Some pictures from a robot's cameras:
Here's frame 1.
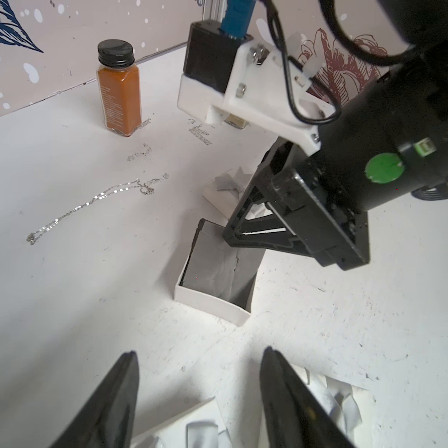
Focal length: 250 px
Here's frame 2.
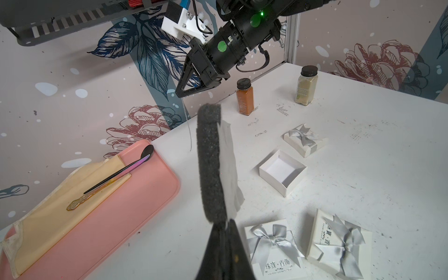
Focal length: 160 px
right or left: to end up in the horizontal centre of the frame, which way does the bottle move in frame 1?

right

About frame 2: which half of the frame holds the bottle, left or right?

right

